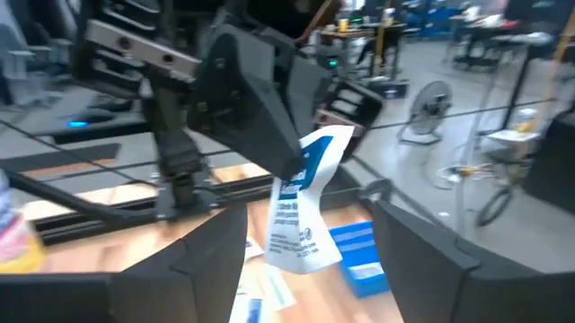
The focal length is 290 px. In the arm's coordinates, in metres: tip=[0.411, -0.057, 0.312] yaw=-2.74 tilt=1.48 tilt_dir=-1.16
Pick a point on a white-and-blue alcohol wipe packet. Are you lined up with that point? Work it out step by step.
White-and-blue alcohol wipe packet: at (302, 250)
Where the gripper would land if lowered vertically: (313, 212)
Offset right in the picture ≈ -0.005 m
Offset up in the picture ≈ -0.019 m
Picture right, in the arm's axes = (cos(yaw), sin(yaw)) = (cos(-2.74), sin(-2.74)) = (-0.920, -0.391)
Picture up, in the arm's axes = (-sin(yaw), cos(yaw)) = (0.391, -0.920)
Move = offset right × picture right + offset up × picture up = -0.005 × (-0.920, -0.391) + (-0.019) × (0.391, -0.920) = (-0.003, 0.019) m
New position = tip + move = (0.411, -0.057) + (-0.003, 0.019) = (0.408, -0.038) m
Distance to move = √((-0.003)² + 0.019²) = 0.019 m
Lined up (within 0.02 m)? 0.019 < 0.02, so yes
